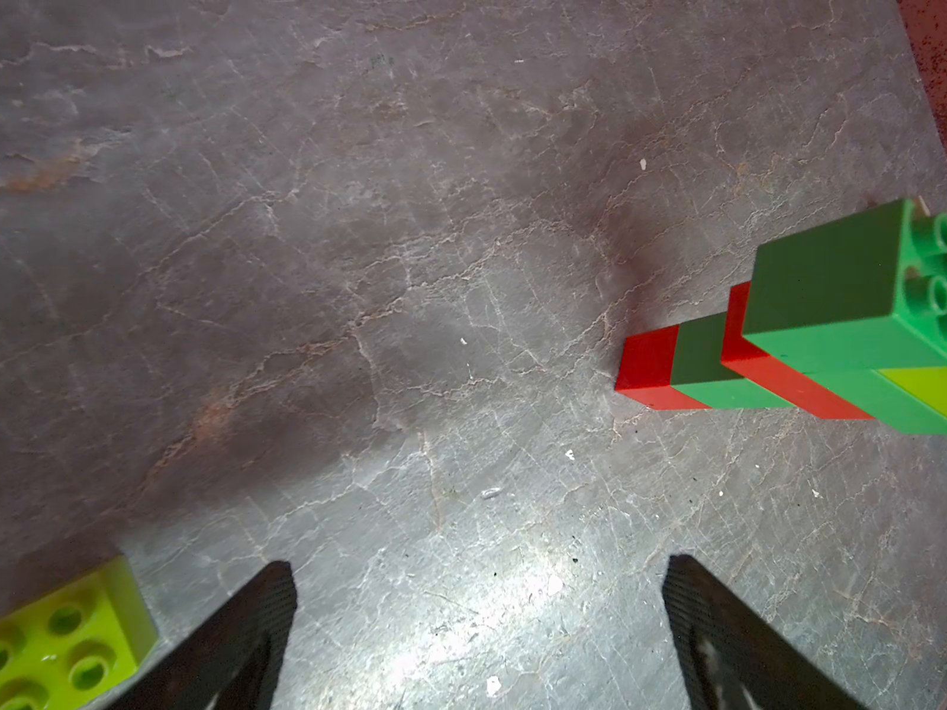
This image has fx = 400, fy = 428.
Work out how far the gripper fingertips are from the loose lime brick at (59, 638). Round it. 13 centimeters
